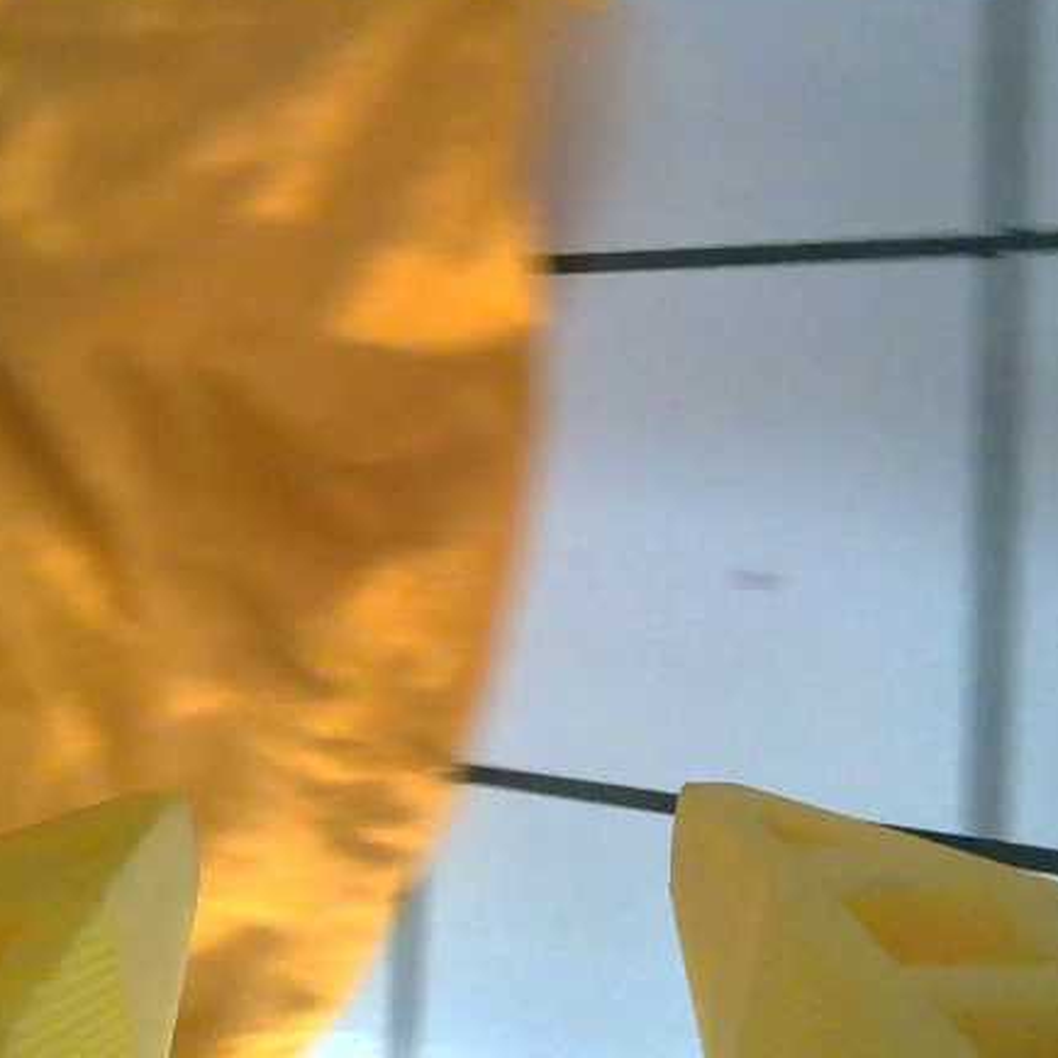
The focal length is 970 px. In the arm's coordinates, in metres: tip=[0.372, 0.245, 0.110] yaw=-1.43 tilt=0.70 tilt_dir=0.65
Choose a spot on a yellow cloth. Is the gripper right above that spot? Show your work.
Yellow cloth: pixel (79, 459)
Where the gripper would land: (622, 726)
Offset right in the image ~ -0.121 m
Offset up in the image ~ 0.059 m
Image right, in the arm's axes = (cos(yaw), sin(yaw)) = (cos(-1.43), sin(-1.43)) = (0.140, -0.990)
Image up, in the arm's axes = (-sin(yaw), cos(yaw)) = (0.990, 0.140)
Move = offset right * image right + offset up * image up = -0.121 * (0.140, -0.990) + 0.059 * (0.990, 0.140) = (0.041, 0.128) m
New position = tip + move = (0.372, 0.245) + (0.041, 0.128) = (0.413, 0.373) m
Length of the move = sqrt(0.041**2 + 0.128**2) = 0.134 m
Lined up (within 0.02 m)? 0.134 >= 0.02, so no
